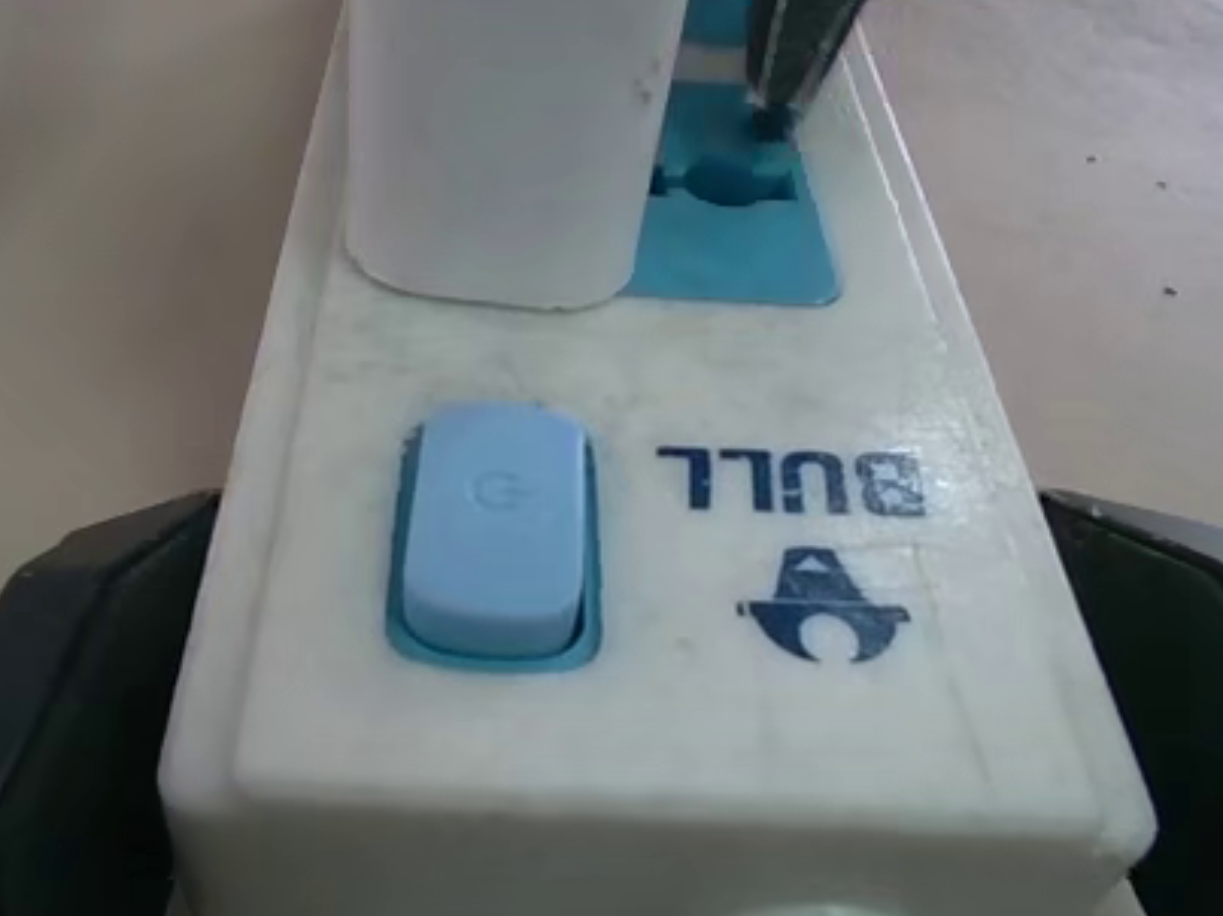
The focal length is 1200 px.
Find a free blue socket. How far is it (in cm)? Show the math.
Location: (493, 541)
Opposite edges: (405, 532), (587, 532)
Span in the image = 587 - 405 = 182 px
Physical span: about 1.1 cm
Distance = focal length * physical span / span in the image = 1200 * 1.1 / 182 = 7.3 cm
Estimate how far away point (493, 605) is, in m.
0.07
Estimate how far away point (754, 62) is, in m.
0.10
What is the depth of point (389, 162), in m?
0.09
